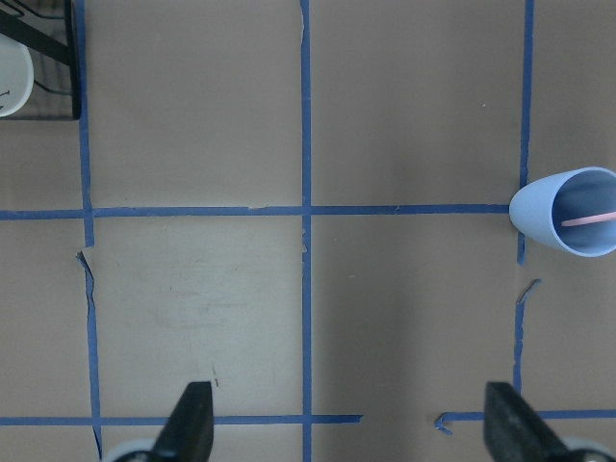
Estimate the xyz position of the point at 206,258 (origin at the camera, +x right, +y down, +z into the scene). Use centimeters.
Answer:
(-12.1, 3.0, 49.9)

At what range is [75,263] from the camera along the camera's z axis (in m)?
0.498

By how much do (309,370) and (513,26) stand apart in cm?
43.5

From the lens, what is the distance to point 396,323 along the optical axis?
19.98 inches

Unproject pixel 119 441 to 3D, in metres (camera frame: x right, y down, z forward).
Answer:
(-0.225, 0.242, 0.517)

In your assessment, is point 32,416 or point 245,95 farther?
point 32,416

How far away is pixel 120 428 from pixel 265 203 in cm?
30.8

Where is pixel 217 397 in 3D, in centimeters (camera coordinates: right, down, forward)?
(-11.2, 19.0, 51.3)

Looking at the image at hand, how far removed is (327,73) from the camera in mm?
480

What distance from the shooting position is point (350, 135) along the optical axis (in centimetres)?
48.7

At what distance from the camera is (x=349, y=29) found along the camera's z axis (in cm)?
47.6

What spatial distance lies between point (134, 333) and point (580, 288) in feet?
1.655

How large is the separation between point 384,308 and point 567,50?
13.43 inches

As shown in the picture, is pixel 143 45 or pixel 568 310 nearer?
pixel 143 45

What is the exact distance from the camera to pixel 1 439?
51.6 centimetres

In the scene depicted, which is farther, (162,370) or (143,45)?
(162,370)

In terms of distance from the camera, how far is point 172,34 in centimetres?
47.3

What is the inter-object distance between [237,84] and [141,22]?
0.117m

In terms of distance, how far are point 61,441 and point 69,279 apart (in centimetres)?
19.0

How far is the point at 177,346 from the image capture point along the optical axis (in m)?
0.508

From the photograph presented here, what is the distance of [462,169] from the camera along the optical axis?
49.2 centimetres
